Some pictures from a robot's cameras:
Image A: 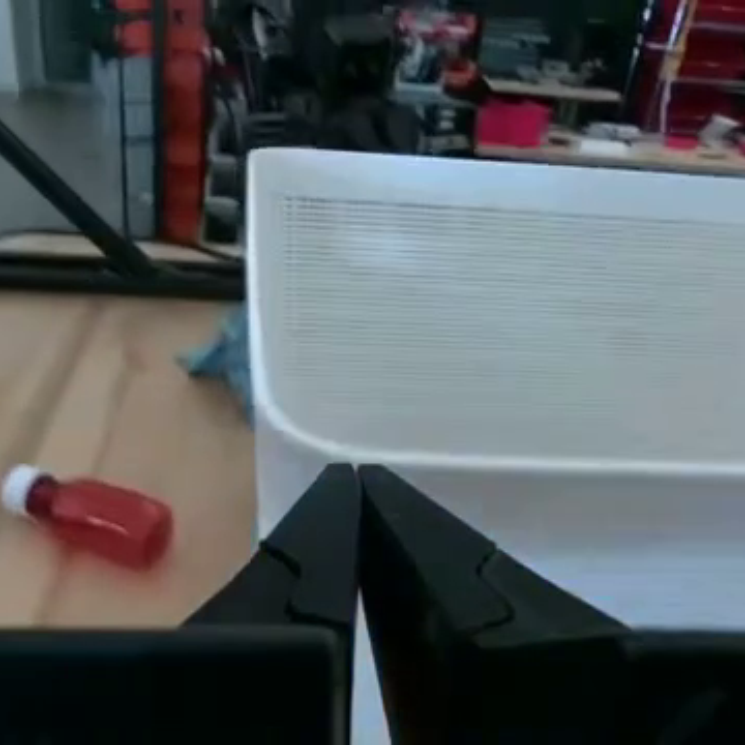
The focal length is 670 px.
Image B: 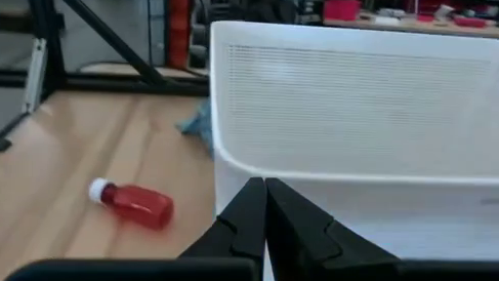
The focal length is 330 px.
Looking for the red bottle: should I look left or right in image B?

Left.

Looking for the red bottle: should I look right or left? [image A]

Left.

